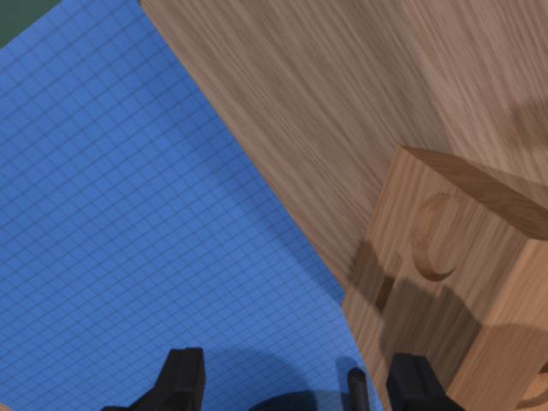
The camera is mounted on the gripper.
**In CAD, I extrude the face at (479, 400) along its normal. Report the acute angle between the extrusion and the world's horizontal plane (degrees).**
90

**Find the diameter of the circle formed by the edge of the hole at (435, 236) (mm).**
48

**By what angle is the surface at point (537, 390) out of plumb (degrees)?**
90

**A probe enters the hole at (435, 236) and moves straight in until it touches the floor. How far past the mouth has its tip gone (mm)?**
12

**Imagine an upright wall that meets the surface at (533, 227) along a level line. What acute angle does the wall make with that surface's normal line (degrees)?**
90

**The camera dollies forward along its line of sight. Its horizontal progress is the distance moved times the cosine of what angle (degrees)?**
63

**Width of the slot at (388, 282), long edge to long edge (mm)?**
11

